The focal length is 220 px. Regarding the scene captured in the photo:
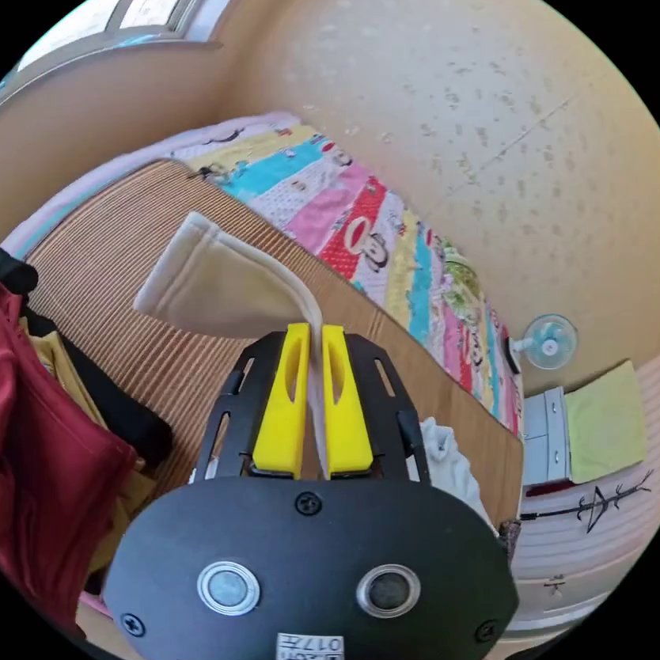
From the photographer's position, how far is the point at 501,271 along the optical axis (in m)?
1.178

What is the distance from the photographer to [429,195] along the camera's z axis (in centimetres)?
104.2

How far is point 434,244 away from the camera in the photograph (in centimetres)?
111.7

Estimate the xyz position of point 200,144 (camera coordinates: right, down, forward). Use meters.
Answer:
(-0.407, -0.599, 0.485)

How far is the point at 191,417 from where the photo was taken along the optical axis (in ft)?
0.981

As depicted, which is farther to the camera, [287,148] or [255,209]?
[287,148]

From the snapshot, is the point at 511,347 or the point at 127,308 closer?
the point at 127,308

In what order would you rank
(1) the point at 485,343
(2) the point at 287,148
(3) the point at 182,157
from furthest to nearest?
(1) the point at 485,343 > (2) the point at 287,148 > (3) the point at 182,157

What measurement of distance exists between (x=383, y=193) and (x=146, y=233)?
42.40 inches

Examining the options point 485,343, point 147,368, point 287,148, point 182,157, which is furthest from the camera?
point 485,343

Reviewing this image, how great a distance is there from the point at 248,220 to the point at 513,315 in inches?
71.42

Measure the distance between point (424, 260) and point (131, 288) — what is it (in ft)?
3.532

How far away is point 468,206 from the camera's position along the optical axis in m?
0.995

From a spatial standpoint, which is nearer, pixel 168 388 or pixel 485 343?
pixel 168 388

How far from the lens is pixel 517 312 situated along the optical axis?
4.338 feet

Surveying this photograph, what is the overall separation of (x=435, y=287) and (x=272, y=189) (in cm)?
78.3

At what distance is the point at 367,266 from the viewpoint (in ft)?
2.269

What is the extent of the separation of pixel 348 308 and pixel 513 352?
1.468 metres

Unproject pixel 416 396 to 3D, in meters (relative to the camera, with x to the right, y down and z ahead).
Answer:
(0.254, 0.193, 0.605)

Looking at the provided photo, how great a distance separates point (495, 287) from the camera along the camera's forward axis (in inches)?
50.17

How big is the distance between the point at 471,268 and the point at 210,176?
130.5cm

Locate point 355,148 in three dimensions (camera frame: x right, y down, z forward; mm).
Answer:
(154, -993, 978)

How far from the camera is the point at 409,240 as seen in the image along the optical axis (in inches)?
37.63
